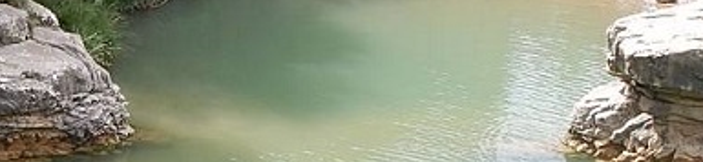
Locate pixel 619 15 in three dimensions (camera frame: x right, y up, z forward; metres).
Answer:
(5.14, 1.27, 27.30)

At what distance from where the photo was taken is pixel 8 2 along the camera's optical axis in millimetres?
18108

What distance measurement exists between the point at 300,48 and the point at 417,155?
22.2 feet

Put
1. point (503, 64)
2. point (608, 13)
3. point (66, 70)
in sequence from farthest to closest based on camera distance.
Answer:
1. point (608, 13)
2. point (503, 64)
3. point (66, 70)

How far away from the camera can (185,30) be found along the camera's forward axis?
25.0 m

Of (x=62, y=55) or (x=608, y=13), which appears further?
(x=608, y=13)

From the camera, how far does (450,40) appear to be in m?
24.9

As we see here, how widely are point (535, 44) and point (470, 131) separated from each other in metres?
6.12

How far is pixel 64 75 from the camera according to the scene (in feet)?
53.1

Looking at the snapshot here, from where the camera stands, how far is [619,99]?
57.4 feet

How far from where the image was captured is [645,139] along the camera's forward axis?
16.9 metres

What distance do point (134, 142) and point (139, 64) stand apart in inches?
194

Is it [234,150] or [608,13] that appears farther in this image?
[608,13]

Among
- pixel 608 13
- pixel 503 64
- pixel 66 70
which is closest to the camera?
pixel 66 70

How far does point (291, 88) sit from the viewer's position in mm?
20928

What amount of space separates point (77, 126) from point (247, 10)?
11.0m

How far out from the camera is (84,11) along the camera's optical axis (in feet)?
71.2

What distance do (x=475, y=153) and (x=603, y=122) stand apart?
1607 millimetres

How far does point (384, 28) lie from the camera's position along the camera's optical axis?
25978 millimetres

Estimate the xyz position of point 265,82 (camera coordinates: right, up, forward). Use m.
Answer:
(-1.30, -0.03, 21.25)

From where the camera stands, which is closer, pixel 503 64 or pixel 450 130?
pixel 450 130

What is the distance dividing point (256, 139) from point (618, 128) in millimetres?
4491

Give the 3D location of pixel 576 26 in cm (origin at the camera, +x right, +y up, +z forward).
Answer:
(414, 101, 2620)
